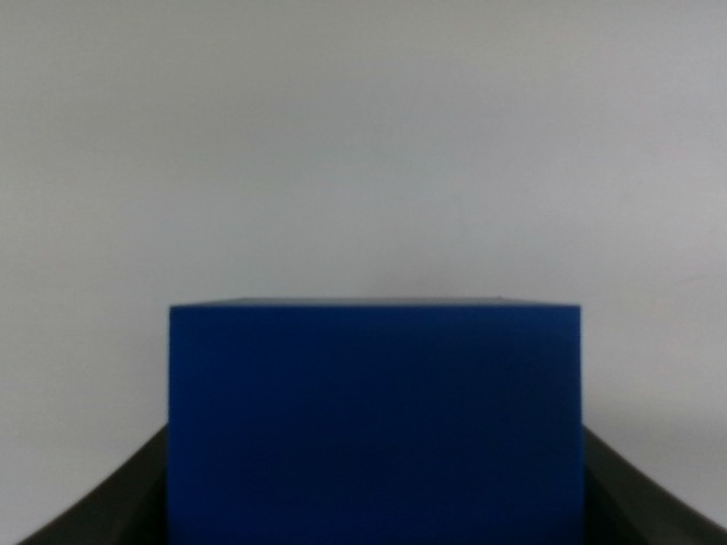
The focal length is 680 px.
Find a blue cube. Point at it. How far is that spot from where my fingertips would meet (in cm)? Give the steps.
Where the fingertips would meet: at (378, 460), depth: about 11.9 cm
Blue cube: at (374, 417), depth: about 8.6 cm
Forward = object depth - fingertip depth = 8.6 - 11.9 = -3.3 cm
Right of the fingertips: about -0.2 cm
Down from the fingertips: about -1.4 cm
Straight-line distance = sqrt(forward^2 + right^2 + down^2) = sqrt((-3.3)^2 + (-0.2)^2 + (-1.4)^2) = 3.6 cm
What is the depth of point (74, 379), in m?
0.26
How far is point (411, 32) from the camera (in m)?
0.26
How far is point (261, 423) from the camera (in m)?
0.09
